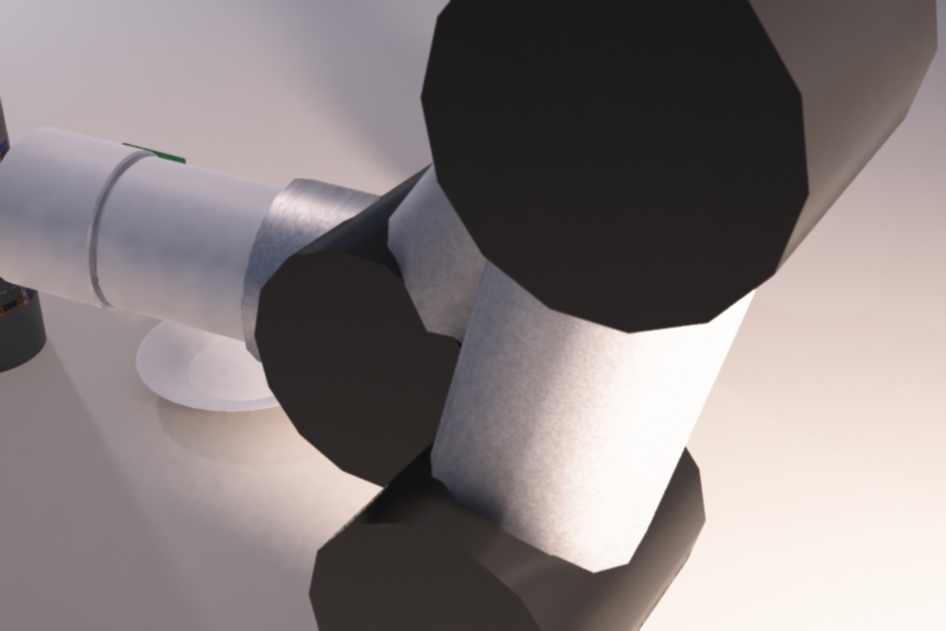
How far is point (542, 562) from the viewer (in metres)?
0.418

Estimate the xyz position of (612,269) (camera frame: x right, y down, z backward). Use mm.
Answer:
(35, -12, -331)

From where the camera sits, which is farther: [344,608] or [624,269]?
[344,608]

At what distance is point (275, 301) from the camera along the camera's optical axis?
1.646 ft

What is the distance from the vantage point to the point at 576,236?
0.332m

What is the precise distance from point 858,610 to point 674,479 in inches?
9.85

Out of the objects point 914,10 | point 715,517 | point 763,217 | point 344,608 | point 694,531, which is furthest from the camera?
point 715,517

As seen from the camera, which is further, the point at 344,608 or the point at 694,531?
the point at 694,531

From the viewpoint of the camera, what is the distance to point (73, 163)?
0.542m

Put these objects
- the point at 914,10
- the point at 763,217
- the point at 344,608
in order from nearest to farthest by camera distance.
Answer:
the point at 763,217, the point at 914,10, the point at 344,608

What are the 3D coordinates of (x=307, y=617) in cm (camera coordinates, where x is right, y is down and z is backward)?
(-8.4, 15.4, -66.8)

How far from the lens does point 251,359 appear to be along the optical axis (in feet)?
2.842

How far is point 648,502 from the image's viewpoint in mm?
423

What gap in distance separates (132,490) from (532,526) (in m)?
0.403

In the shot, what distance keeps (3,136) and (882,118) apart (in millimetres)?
613

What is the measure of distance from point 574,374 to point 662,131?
0.094 m

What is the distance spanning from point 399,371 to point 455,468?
0.067 m

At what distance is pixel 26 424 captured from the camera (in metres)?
0.809

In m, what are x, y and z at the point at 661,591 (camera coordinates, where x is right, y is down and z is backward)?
(0.069, 0.101, -0.482)

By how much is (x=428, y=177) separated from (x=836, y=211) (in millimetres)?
692

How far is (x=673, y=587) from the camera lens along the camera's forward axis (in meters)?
0.688

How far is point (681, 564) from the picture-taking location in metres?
0.499

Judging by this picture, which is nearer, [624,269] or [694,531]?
[624,269]
